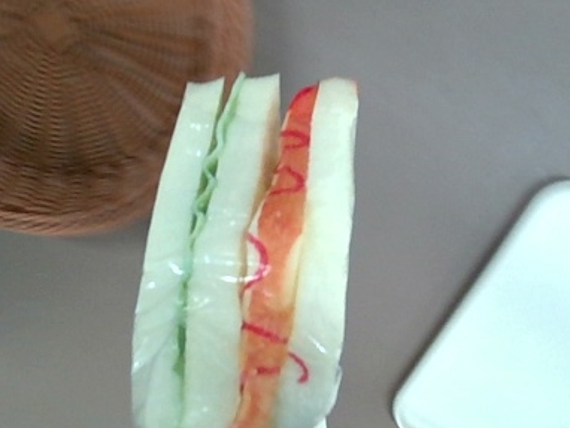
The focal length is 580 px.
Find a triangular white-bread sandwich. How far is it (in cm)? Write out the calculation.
Pixel: (242, 300)
Endpoints: (138, 309), (341, 325)
Size in the image = sqrt((341 - 138)^2 + (325 - 309)^2) = 204 px
True size: about 4.5 cm
Depth = focal length * true size / size in the image = 580 * 4.5 / 204 = 12.8 cm
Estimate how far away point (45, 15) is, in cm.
42.8
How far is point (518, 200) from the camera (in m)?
0.461
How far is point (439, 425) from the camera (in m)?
0.506
